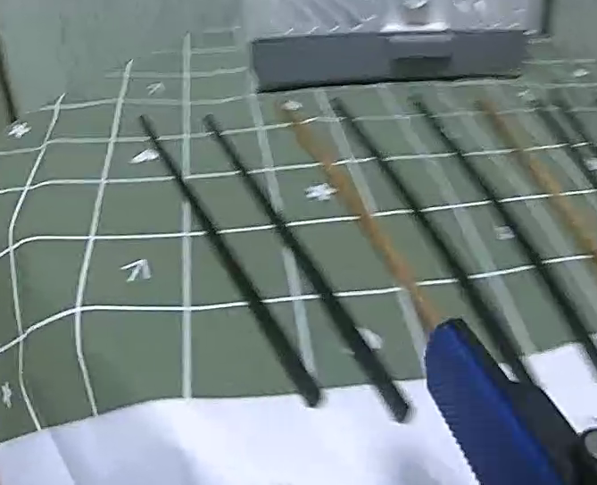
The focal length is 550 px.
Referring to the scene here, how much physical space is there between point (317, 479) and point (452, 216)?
0.163 metres

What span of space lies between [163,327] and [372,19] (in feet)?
0.900

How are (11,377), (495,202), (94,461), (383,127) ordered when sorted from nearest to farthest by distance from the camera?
(94,461) → (11,377) → (495,202) → (383,127)

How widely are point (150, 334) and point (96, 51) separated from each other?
0.728 metres

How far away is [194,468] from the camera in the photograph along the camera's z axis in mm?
182

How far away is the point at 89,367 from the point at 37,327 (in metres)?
0.043

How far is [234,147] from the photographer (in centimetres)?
33.5

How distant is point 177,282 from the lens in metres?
0.246

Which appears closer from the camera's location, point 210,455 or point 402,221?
point 210,455

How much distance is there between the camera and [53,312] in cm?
23.0

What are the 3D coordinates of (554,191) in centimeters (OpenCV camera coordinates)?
(15.6, -2.6, 30.5)

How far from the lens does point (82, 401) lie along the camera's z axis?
0.213 meters

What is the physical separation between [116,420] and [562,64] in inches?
18.99

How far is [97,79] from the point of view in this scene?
1.321ft

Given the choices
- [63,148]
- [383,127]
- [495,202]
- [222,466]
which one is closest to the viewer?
[222,466]

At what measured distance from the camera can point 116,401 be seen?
203mm

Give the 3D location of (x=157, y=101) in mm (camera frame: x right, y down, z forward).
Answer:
(-101, -102, 380)

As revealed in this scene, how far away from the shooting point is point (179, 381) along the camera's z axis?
0.206 meters

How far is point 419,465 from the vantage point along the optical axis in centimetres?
18.1

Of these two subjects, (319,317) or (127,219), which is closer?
(319,317)

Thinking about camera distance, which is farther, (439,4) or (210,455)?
(439,4)

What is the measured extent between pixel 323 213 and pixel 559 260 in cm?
12.8

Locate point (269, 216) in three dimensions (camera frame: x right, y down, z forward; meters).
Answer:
(-0.015, -0.013, 0.284)
